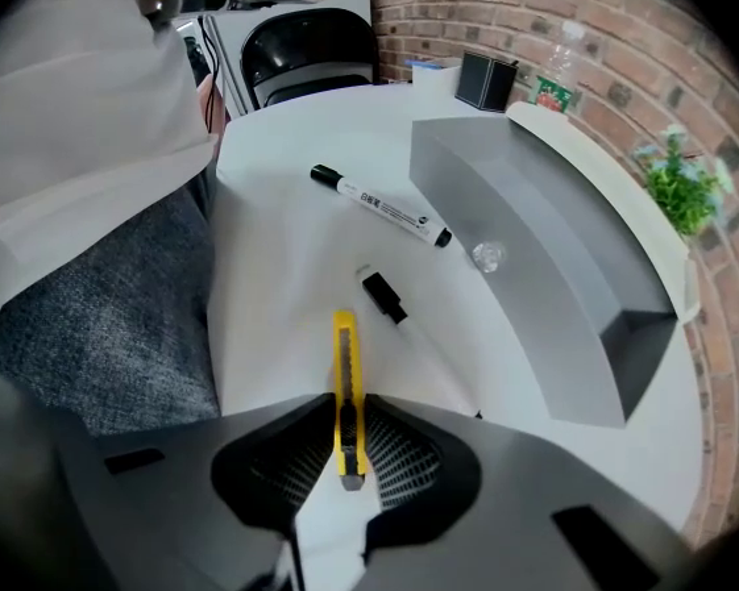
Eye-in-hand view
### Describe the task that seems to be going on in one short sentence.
The gripper is picking up a yellow utility knife, perhaps to put it in the gray tray.

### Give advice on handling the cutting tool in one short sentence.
Hold it firmly by its handle with the blade retracted.

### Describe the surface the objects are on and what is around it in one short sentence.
The objects are on a white tabletop beside a brick-patterned wall, with a black chair nearby.

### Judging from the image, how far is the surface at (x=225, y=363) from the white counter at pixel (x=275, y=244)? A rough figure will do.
10 centimetres.

